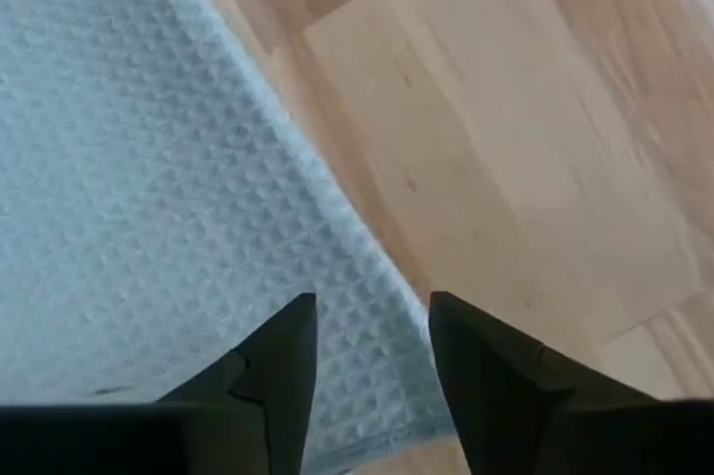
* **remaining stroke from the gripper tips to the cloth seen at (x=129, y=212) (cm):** 4.7
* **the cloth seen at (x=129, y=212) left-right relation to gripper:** left
